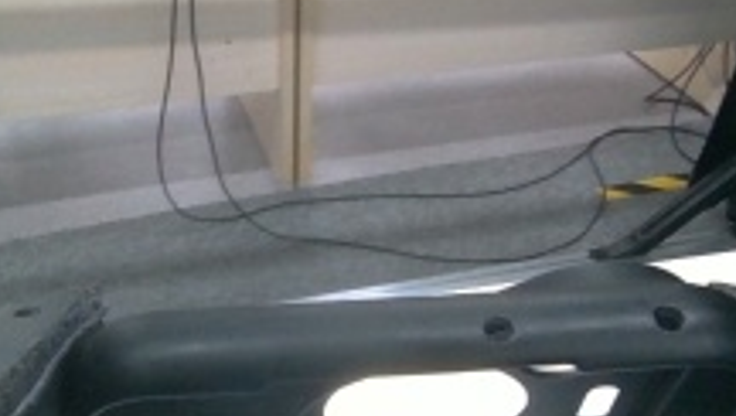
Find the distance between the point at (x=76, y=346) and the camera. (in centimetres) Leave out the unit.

8.1

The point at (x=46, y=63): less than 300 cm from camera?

Yes

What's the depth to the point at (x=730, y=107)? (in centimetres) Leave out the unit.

141.8

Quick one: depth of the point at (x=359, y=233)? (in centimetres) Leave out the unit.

158.7

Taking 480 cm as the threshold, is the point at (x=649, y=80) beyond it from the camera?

No

